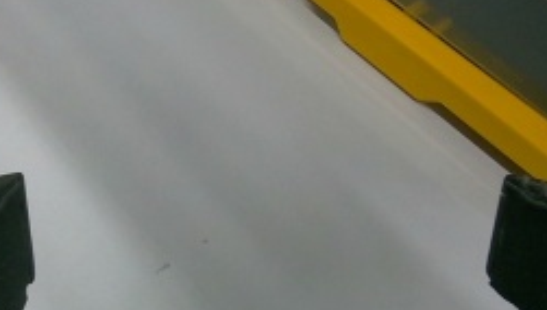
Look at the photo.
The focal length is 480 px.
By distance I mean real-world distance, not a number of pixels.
how far pixel (112, 188) from pixel (234, 36)
Write numbers in words.
ten centimetres

Say the depth of pixel (112, 188). Write numbers in words.
nineteen centimetres

What distance is pixel (234, 36) from the camera at? Write numbers in words.
twenty-four centimetres

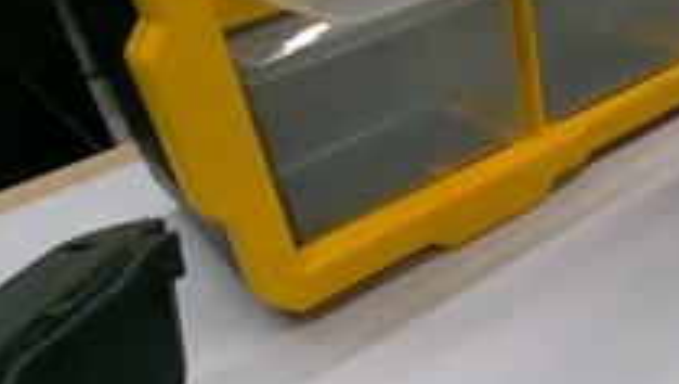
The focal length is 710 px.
how far pixel (144, 183) from pixel (21, 66)
Write numbers in words.
eighty-nine centimetres

Say the depth of pixel (521, 252). Write numbers in words.
twenty-seven centimetres

What distance is pixel (394, 170) from the camera at? Write numbers in words.
twenty-eight centimetres

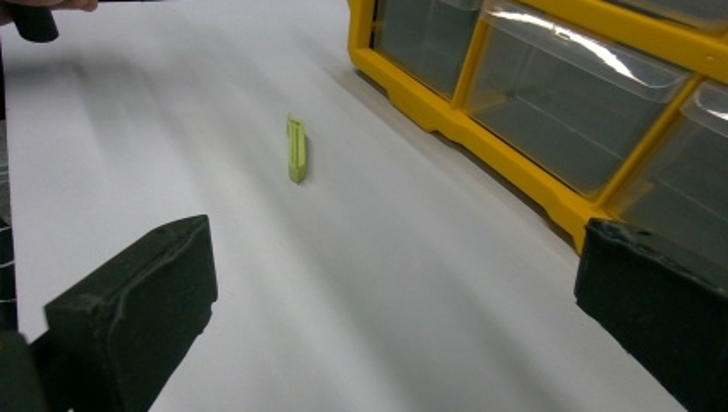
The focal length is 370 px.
how far pixel (431, 30) from pixel (284, 100)
Write numbers in words.
thirteen centimetres

Say the depth of pixel (284, 100). Write numbers in words.
thirty-one centimetres

What distance is pixel (115, 167) from the camera at? Write numbers in words.
twenty-three centimetres

